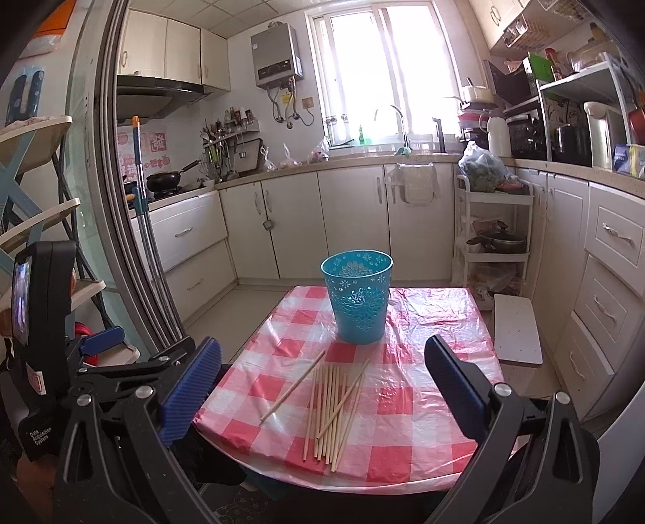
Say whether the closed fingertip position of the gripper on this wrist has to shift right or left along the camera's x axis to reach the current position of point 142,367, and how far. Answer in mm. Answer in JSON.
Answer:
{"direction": "left", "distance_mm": 112}

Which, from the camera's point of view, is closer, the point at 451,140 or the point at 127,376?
the point at 127,376

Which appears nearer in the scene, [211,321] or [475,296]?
[475,296]

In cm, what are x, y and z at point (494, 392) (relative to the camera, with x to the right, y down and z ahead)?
(5.9, 4.2, 6.2)

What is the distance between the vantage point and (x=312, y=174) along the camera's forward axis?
1323mm

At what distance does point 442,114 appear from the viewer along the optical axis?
4.638 ft

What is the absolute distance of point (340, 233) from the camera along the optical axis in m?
1.424

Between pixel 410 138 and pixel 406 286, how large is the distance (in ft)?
3.522

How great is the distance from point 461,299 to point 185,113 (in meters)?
2.463

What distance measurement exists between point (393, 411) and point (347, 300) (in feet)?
0.683

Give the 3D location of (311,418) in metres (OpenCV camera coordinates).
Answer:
(-0.017, 0.225, 0.327)

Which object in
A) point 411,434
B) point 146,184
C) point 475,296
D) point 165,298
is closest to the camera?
point 411,434

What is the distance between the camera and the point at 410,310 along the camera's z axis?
0.557 meters

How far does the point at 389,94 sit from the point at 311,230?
48.07 inches

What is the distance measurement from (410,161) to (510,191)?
0.528m

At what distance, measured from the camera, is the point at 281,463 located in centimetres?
25.7

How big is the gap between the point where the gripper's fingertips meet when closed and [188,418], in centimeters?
8.0

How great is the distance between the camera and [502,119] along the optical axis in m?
0.893

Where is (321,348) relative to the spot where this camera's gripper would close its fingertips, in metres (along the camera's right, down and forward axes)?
(-0.003, 0.122, 0.359)

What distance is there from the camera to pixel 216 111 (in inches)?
69.29

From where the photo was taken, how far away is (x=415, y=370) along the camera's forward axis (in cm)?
38.9

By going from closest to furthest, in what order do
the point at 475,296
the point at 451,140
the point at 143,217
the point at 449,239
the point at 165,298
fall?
the point at 143,217
the point at 165,298
the point at 475,296
the point at 449,239
the point at 451,140

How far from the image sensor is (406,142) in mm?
1421

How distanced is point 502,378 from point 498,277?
0.951 meters

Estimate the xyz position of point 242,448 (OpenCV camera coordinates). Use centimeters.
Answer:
(-11.6, 25.8, 27.8)

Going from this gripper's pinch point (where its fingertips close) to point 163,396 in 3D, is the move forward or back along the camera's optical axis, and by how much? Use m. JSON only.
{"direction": "back", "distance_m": 0.065}
